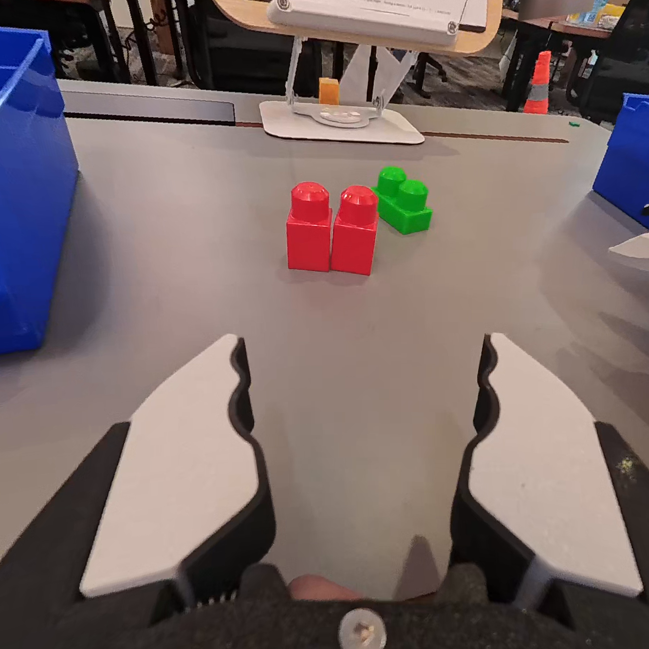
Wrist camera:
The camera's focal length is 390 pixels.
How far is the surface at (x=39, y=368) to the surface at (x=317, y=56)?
193.5 centimeters
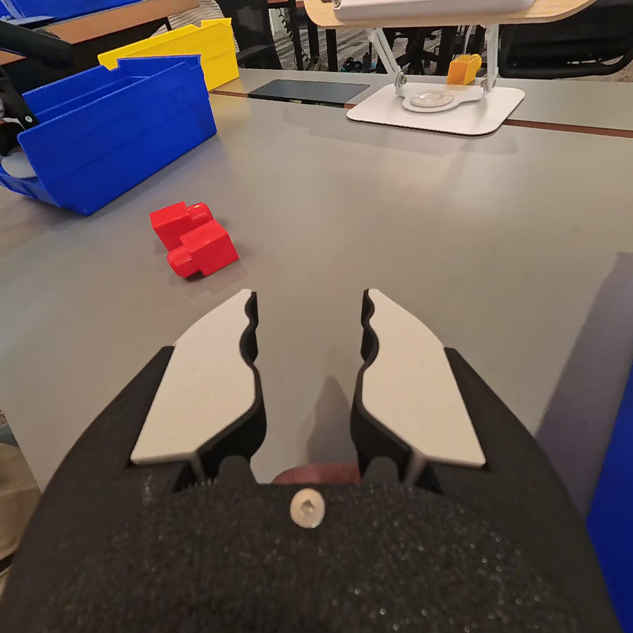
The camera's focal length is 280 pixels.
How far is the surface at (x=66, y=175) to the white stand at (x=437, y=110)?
50.1 centimeters
